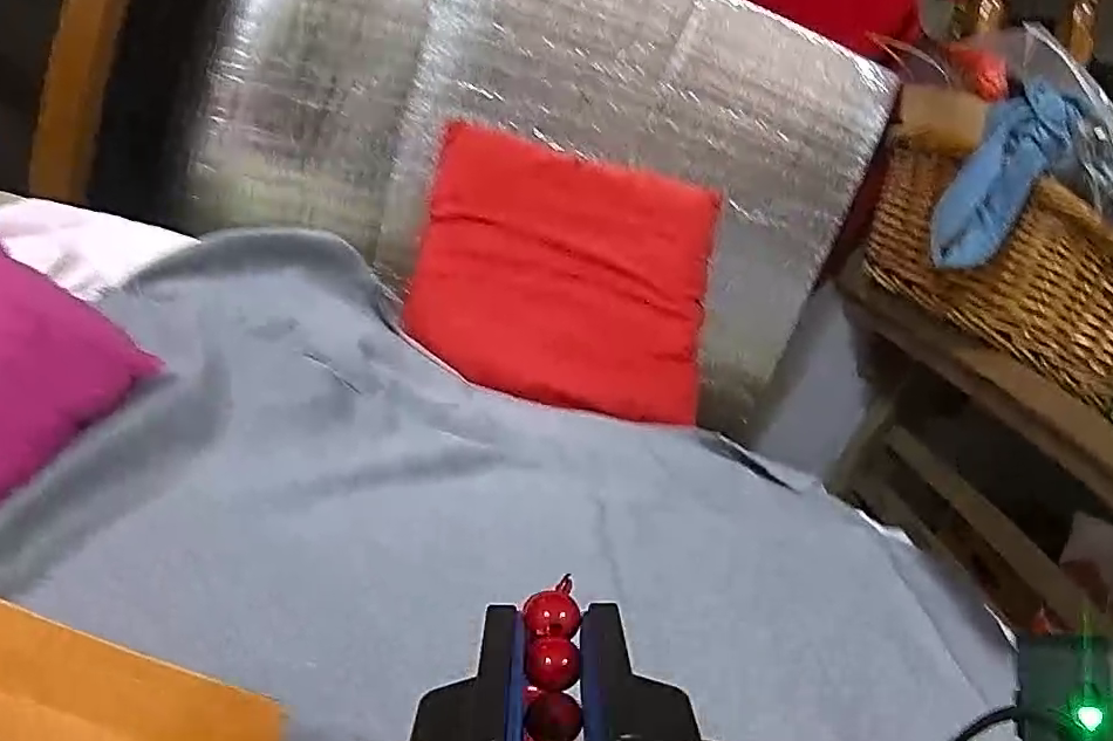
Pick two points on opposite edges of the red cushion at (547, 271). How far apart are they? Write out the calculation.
Actual size ≈ 39.0 cm
Opposite edges: (422, 242), (703, 309)
Size in the image = √((703 − 422)² + (309 − 242)²) = 289 px
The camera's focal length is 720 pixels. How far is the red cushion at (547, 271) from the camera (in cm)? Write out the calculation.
Depth = focal length × actual size ÷ size in the image = 720 × 39.0 ÷ 289 = 97.2 cm
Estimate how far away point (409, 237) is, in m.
1.01
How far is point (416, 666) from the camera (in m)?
0.37
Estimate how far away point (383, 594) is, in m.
0.41
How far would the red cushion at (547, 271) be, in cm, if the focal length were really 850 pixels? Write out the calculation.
Depth = focal length × actual size ÷ size in the image = 850 × 39.0 ÷ 289 = 114.7 cm
